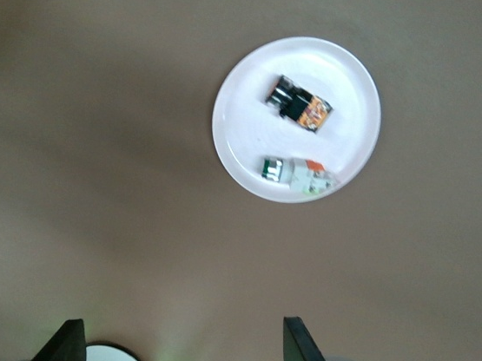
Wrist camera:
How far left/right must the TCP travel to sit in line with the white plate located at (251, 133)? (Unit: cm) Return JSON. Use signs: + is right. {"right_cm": 6.7}
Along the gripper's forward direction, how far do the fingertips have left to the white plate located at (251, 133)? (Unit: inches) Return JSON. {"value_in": 9.8}
